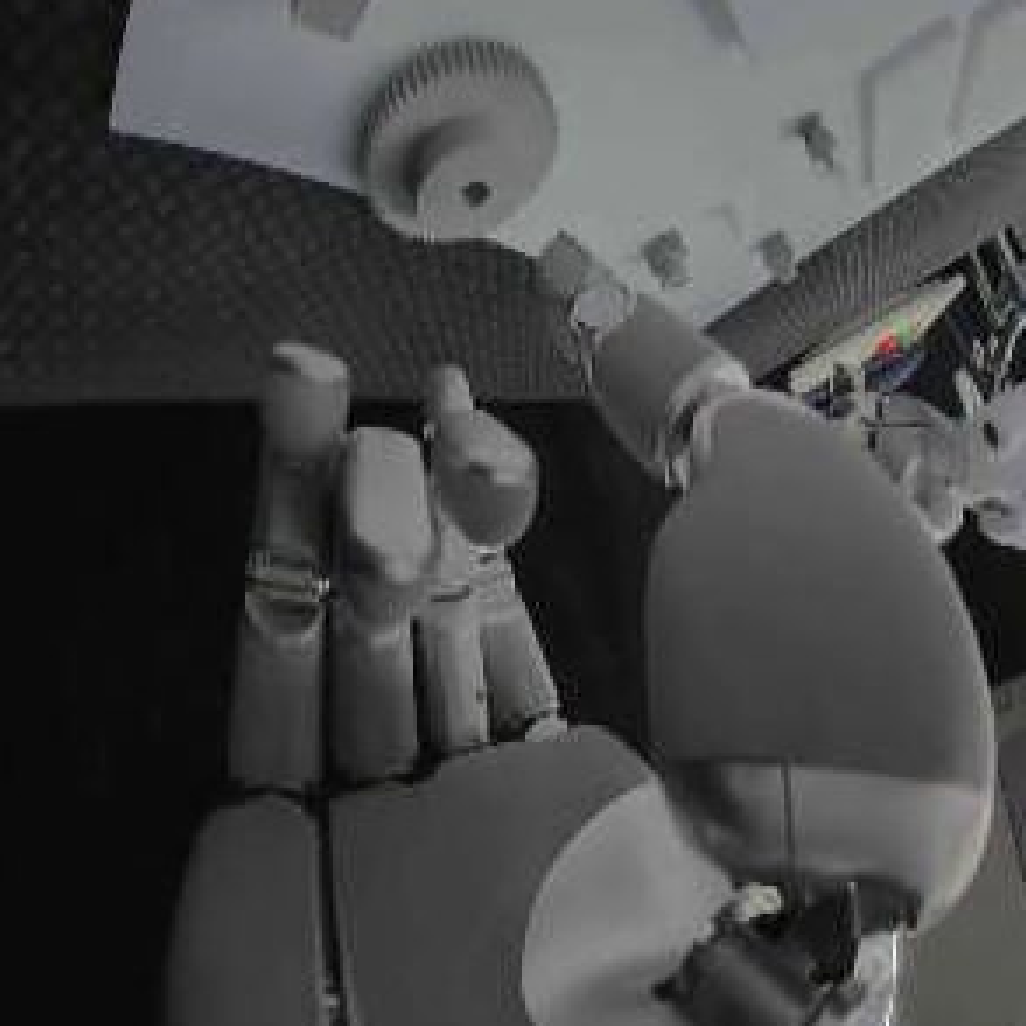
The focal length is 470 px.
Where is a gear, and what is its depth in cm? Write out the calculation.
Position in the image: (456, 138)
Edge pixels: (458, 43), (458, 239)
Size in pixels = 239 - 43 = 196 px
Real size ≈ 4.8 cm
Depth = focal length · real size / size in pixels = 470 · 4.8 / 196 = 11.5 cm
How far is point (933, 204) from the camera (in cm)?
32.2
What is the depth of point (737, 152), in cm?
18.7
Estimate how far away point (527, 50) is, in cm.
11.3
